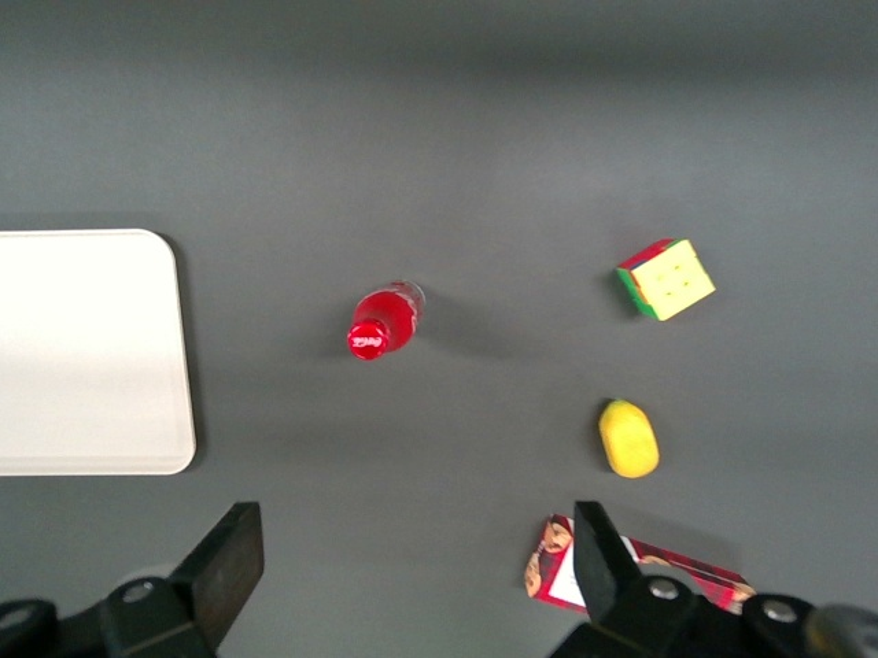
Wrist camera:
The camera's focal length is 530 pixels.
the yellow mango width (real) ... 4.8 centimetres.
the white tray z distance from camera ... 56.5 centimetres.
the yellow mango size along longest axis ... 8.0 centimetres.
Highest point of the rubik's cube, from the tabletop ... 6.0 centimetres.
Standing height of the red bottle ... 18.4 centimetres.
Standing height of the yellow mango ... 4.9 centimetres.
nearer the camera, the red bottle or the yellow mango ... The red bottle.
